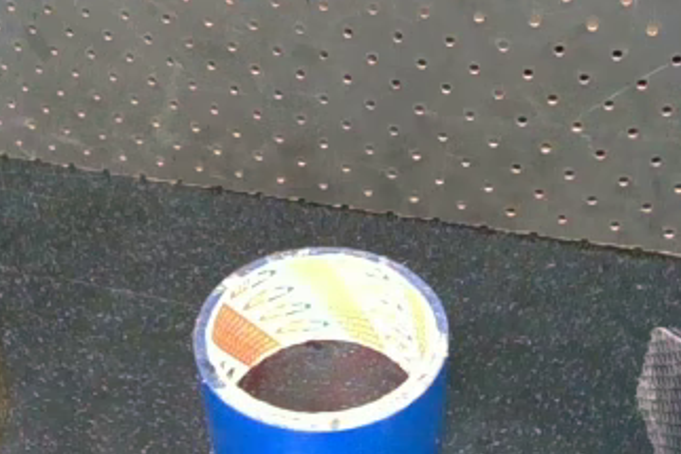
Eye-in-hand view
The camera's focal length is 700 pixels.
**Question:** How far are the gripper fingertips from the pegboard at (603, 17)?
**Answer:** approx 10.5 inches

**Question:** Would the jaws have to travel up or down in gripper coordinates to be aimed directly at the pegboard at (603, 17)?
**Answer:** down

